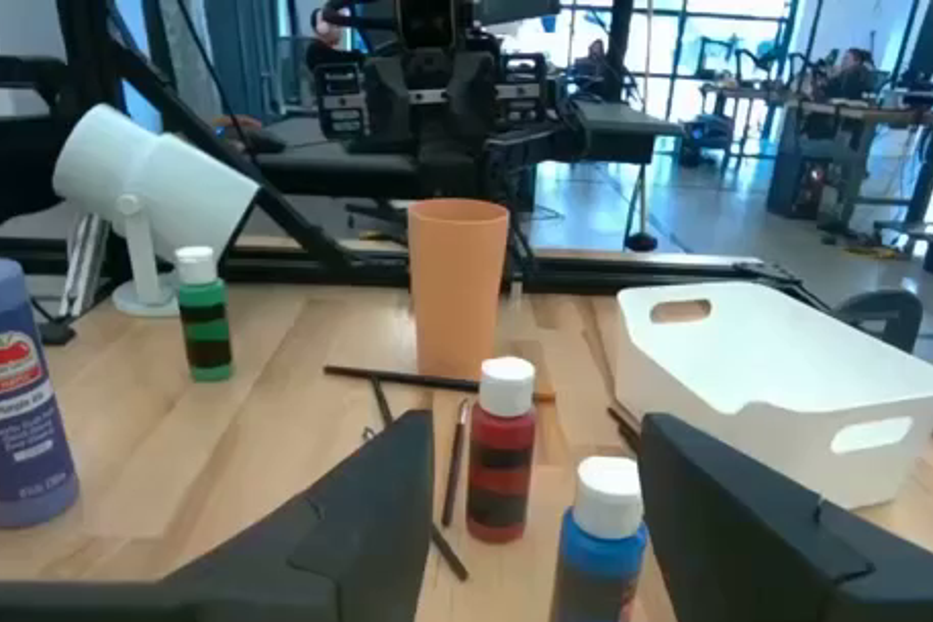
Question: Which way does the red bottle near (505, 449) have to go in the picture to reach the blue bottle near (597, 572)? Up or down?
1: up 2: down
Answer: 2

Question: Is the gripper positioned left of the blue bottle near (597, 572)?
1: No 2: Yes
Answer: 2

